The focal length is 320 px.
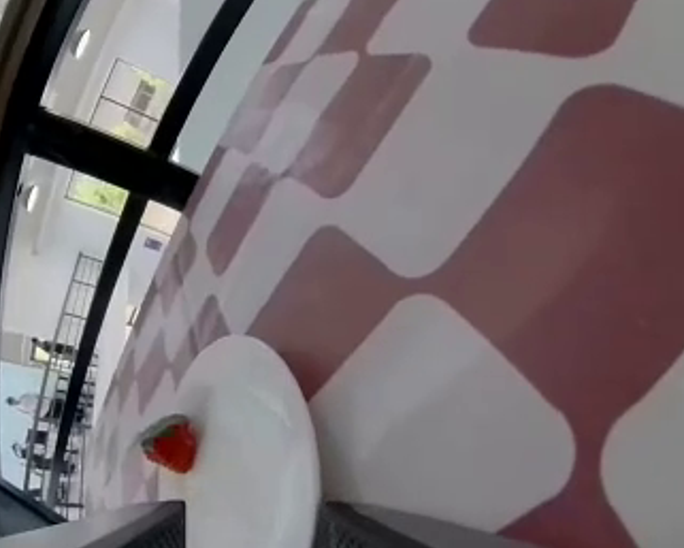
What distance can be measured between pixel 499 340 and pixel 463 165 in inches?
2.38

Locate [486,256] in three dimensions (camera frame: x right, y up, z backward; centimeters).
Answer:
(4.3, 0.6, -9.7)

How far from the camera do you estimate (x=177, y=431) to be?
0.510 feet

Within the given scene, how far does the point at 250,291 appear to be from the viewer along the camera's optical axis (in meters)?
0.183

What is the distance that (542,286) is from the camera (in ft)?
0.275

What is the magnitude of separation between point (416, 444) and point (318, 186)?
12.9 cm

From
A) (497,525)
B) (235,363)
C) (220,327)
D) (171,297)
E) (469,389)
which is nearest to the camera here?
(497,525)

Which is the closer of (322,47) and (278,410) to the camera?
(278,410)

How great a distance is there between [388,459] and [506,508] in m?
0.037

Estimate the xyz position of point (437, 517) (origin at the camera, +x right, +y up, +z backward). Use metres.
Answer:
(0.030, -0.063, -0.074)

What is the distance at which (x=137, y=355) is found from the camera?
0.328 m

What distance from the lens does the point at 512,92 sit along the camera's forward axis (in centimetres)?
10.8

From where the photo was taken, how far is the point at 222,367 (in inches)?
5.46

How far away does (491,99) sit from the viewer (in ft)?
0.372

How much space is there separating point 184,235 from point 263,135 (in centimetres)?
14.2

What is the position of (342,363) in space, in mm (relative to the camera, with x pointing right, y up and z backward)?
(1, -33, -119)

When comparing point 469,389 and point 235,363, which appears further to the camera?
point 235,363

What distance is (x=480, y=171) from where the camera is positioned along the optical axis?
0.108 m

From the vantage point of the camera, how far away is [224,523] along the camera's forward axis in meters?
0.105

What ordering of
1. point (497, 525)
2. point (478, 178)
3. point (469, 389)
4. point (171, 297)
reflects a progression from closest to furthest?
point (497, 525) → point (469, 389) → point (478, 178) → point (171, 297)

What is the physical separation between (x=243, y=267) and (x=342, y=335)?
10.1 cm

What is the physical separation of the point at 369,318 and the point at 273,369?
0.149ft

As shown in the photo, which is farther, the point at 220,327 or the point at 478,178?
the point at 220,327
